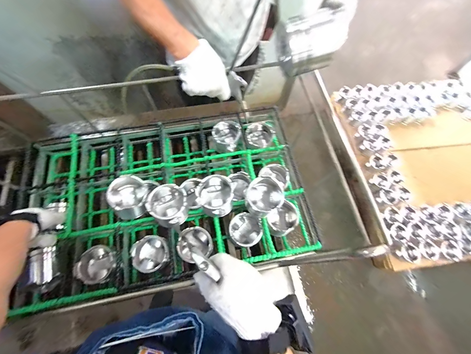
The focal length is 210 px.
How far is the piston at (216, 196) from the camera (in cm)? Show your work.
Opposite edges: (214, 174), (214, 217)
Actual size ≈ 11.3 cm
Apparent size = 217 - 174 = 43 px
Depth = focal length · actual size / apparent size = 210 · 11.3 / 43 = 55.2 cm
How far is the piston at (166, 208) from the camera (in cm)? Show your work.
Opposite edges: (167, 183), (167, 227)
Actual size ≈ 11.3 cm
Apparent size = 227 - 183 = 44 px
Depth = focal length · actual size / apparent size = 210 · 11.3 / 44 = 53.9 cm
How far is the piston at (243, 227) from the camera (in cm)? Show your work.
Opposite edges: (245, 211), (245, 247)
Actual size ≈ 10.3 cm
Apparent size = 247 - 211 = 36 px
Depth = focal length · actual size / apparent size = 210 · 10.3 / 36 = 60.1 cm
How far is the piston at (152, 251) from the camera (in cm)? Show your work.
Opposite edges: (130, 253), (169, 253)
Actual size ≈ 10.8 cm
Apparent size = 169 - 130 = 39 px
Depth = focal length · actual size / apparent size = 210 · 10.8 / 39 = 58.2 cm
